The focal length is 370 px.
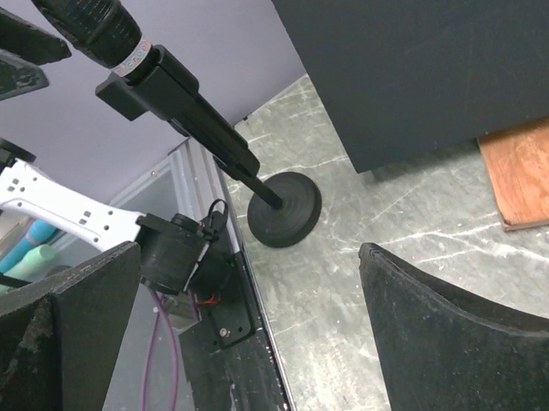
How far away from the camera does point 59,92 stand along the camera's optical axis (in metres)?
0.57

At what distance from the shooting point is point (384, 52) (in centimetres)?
35.0

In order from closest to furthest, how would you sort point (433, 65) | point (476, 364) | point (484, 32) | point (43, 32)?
1. point (476, 364)
2. point (43, 32)
3. point (484, 32)
4. point (433, 65)

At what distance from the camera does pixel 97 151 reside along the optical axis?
2.186 ft

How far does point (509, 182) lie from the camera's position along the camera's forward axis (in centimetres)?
37.4

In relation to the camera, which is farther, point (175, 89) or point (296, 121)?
point (296, 121)

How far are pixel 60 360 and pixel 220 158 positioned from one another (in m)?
0.28

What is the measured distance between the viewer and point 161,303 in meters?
0.53

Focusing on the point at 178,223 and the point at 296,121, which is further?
the point at 296,121

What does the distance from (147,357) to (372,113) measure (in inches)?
17.28

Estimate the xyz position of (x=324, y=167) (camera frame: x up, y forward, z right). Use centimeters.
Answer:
(5.3, 51.5, 6.8)

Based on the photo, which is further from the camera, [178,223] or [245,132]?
[245,132]

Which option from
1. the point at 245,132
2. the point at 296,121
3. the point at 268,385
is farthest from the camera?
the point at 245,132

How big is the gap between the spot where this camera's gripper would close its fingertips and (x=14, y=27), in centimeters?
25.3

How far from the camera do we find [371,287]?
0.441 ft

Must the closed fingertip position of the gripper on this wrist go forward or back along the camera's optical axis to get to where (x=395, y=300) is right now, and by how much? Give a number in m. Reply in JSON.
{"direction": "back", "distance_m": 0.040}

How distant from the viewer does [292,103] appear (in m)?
0.60

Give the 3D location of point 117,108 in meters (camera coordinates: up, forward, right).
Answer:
(0.084, 0.316, -0.136)

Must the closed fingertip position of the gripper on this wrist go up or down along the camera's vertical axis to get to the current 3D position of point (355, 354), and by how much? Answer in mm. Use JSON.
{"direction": "down", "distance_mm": 138}

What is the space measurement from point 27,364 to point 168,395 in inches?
18.20

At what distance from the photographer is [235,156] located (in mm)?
362

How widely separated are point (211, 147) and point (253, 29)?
1.053 feet

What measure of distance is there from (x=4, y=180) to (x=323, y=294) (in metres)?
0.40

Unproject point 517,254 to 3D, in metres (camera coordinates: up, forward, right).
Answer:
(-0.047, 0.356, 0.229)

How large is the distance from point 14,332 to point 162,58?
23.9 cm

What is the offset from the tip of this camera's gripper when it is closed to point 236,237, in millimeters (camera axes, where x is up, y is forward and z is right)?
(-28, 387, -45)

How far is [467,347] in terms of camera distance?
71 mm
